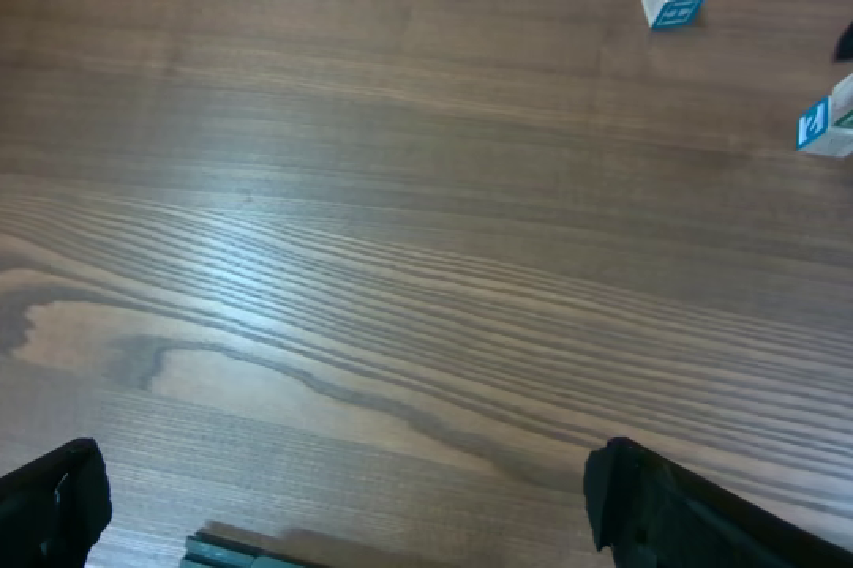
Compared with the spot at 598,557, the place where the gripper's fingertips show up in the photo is higher.
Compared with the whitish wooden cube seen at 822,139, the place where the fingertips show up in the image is lower.
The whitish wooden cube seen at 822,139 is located 18 in from the end effector's fingertips.
